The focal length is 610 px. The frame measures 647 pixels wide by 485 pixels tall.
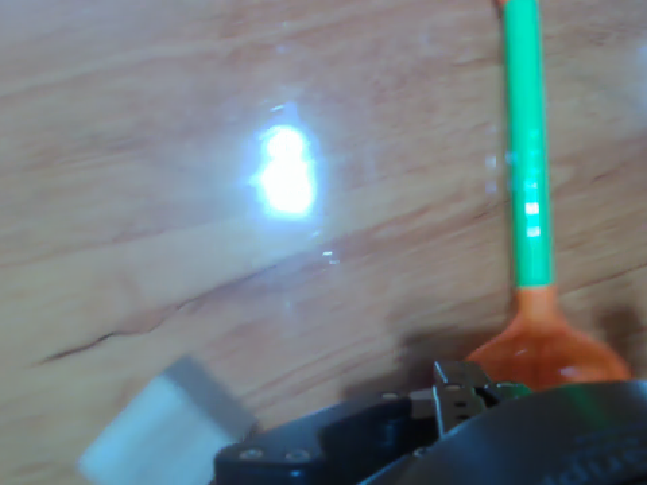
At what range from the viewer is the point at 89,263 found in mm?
380

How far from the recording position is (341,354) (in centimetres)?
37.5

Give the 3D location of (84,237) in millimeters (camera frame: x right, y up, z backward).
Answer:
(-145, 3, -380)

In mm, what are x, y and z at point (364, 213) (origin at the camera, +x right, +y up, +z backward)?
(25, 18, -376)

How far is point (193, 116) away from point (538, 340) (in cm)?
24.5

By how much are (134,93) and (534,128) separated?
0.788 ft

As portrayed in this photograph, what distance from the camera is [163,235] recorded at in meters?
0.379

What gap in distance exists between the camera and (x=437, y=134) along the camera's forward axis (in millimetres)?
375

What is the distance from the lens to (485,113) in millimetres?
374

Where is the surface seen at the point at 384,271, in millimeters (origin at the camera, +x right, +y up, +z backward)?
(38, -18, -375)

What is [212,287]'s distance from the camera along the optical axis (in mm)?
377

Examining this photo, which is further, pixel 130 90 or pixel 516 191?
pixel 130 90

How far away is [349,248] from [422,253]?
1.78 inches

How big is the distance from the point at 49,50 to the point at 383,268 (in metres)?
0.242

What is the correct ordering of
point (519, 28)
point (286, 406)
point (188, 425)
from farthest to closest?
1. point (286, 406)
2. point (519, 28)
3. point (188, 425)

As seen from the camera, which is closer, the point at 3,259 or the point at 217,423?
the point at 217,423

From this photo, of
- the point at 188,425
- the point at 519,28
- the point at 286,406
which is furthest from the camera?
the point at 286,406

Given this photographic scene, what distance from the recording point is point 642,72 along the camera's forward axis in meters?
0.371

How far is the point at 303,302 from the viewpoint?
0.376 m

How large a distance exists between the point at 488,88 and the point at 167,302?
0.237 meters

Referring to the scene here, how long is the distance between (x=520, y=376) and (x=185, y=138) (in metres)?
0.244

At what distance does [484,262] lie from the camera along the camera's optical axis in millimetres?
373
